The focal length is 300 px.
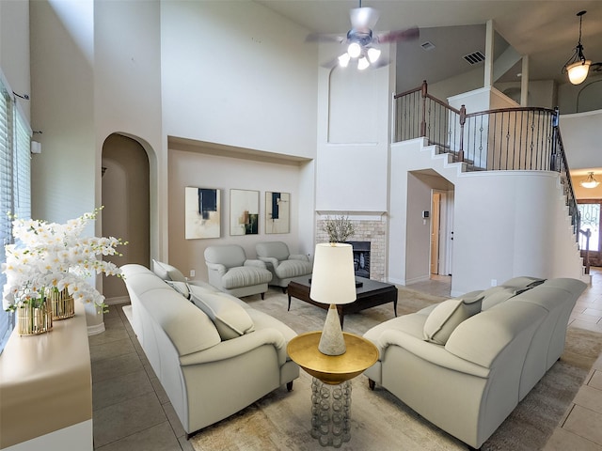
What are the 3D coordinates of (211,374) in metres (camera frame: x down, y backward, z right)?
(0.96, -1.95, -0.58)

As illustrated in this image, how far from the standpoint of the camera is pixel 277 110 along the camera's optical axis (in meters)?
5.92

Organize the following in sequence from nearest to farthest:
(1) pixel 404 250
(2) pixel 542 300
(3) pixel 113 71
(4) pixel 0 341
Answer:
(4) pixel 0 341
(2) pixel 542 300
(3) pixel 113 71
(1) pixel 404 250

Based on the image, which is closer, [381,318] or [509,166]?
[381,318]

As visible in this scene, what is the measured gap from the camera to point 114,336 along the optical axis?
3.58 metres

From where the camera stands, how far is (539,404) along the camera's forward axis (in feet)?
7.78

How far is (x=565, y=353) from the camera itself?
3.28 metres

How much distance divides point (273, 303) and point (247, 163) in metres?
2.89

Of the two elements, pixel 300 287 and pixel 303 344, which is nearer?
pixel 303 344

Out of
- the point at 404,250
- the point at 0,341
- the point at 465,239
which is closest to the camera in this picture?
the point at 0,341

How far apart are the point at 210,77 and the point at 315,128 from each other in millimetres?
2395

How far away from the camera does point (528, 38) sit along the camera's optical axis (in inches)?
255

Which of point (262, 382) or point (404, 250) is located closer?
point (262, 382)

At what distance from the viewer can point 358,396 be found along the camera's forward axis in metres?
2.45

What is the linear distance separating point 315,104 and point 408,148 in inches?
86.1

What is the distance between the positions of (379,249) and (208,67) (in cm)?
474

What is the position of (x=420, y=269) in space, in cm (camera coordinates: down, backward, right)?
(97, -672, 266)

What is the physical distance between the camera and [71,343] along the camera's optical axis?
1.61 metres

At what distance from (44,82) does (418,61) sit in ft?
25.4

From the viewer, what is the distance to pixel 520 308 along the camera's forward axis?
78.6 inches

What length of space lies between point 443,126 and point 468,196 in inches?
155

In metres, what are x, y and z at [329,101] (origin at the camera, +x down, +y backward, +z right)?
(-2.70, -6.62, 0.63)

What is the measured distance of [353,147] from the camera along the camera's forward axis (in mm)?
6508
